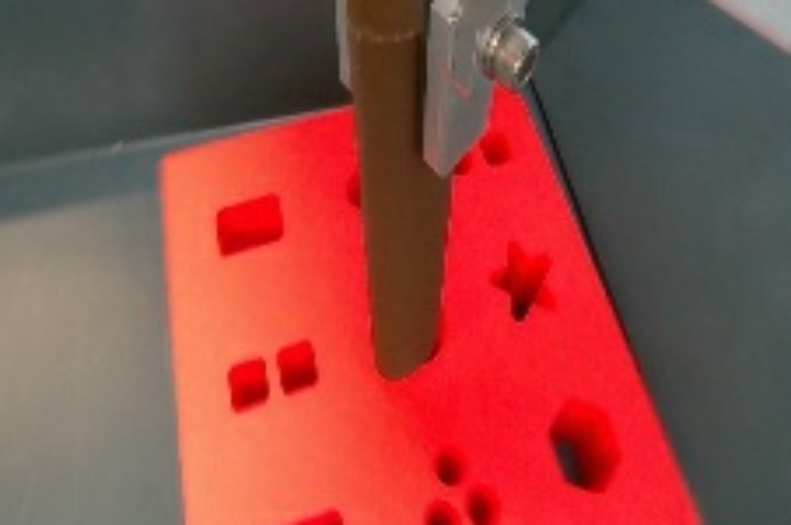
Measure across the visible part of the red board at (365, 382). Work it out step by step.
Actual span ≈ 23.1 cm
Opposite edges: (179, 399), (629, 360)
Span in pixels = √((629 − 179)² + (399 − 360)²) = 452 px
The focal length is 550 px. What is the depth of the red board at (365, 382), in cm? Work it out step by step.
Depth = focal length × actual span ÷ span in pixels = 550 × 23.1 ÷ 452 = 28.1 cm
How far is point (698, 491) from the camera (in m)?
0.299
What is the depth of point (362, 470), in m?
0.258
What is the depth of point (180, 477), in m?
0.298
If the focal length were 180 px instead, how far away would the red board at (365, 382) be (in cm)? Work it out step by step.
Depth = focal length × actual span ÷ span in pixels = 180 × 23.1 ÷ 452 = 9.2 cm
